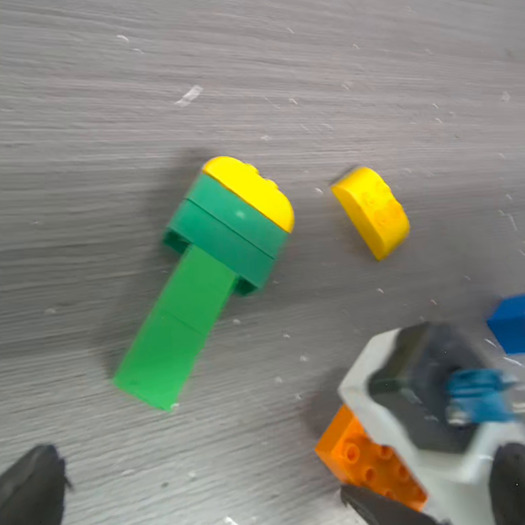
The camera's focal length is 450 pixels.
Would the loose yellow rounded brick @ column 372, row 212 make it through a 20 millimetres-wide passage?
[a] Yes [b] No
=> [b] No
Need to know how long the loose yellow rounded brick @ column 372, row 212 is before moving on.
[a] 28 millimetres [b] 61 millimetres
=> [b] 61 millimetres
